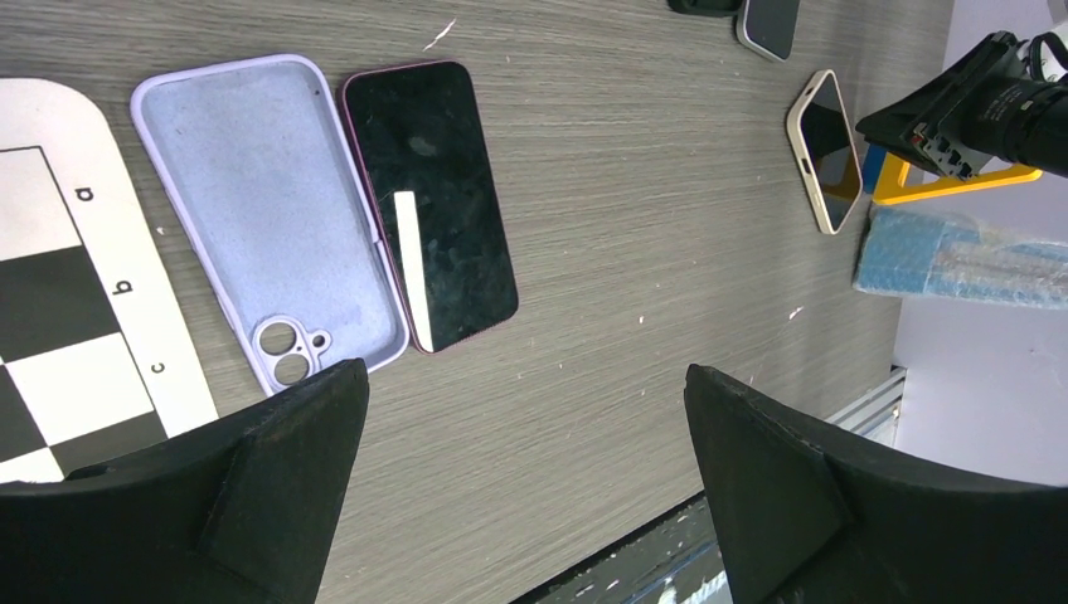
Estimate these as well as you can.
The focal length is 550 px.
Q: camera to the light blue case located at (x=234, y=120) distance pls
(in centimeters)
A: The light blue case located at (x=234, y=120) sits about 22.8 centimeters away.
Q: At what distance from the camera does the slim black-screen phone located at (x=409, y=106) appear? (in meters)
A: Depth: 0.267 meters.
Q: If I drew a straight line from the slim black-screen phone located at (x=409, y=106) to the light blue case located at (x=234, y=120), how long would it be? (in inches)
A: 3.1 inches
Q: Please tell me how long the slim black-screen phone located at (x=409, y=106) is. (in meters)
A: I'd put the slim black-screen phone located at (x=409, y=106) at 0.143 meters.
